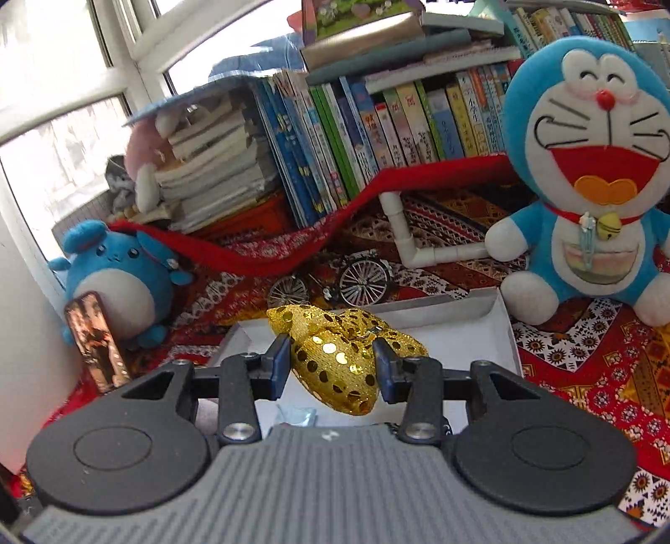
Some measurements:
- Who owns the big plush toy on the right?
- The photo can't tell me that.
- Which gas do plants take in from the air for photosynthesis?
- Carbon dioxide
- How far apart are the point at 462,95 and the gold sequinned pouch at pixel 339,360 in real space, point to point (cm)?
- 36.0 cm.
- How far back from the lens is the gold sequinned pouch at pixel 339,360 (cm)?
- 12.7 cm.
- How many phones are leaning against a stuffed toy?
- One
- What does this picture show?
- A gripper is holding a shiny gold item over a white tray, with plush toys, a phone and many books around it on red patterned fabric.
